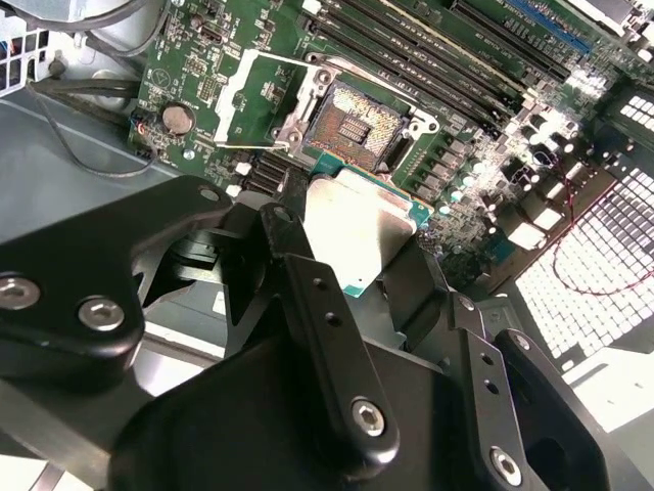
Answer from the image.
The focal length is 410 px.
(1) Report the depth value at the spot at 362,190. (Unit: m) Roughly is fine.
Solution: 0.14 m.
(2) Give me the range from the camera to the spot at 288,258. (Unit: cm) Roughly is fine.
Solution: 9 cm.
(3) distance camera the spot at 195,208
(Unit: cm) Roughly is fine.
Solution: 10 cm.
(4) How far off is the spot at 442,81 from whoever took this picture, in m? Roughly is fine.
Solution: 0.26 m.
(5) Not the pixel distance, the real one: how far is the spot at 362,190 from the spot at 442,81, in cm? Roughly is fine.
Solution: 16 cm.
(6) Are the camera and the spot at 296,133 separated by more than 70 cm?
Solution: No.
